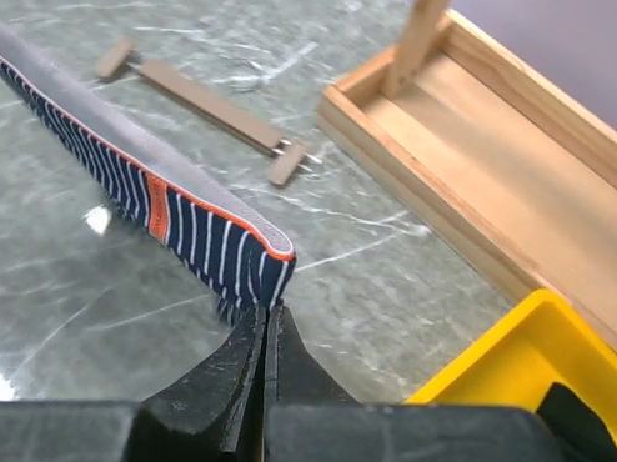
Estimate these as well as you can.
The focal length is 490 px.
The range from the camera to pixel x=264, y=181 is 53 centimeters.
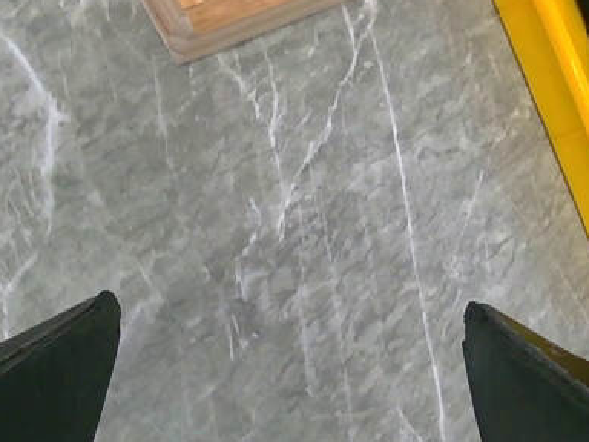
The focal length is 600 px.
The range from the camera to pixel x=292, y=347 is 42 centimeters.
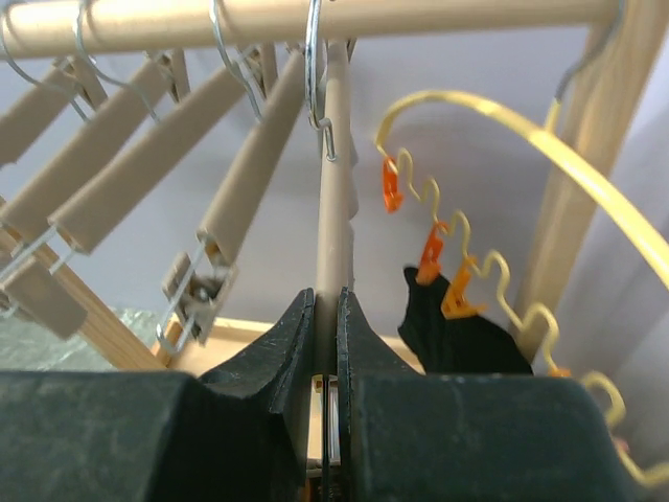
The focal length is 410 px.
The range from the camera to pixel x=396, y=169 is 43 centimeters.
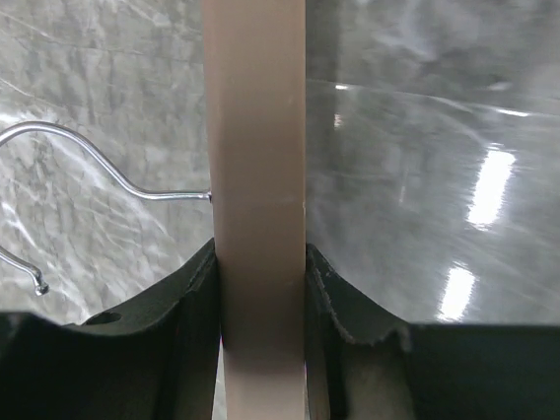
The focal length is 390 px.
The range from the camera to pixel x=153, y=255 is 18 centimeters.
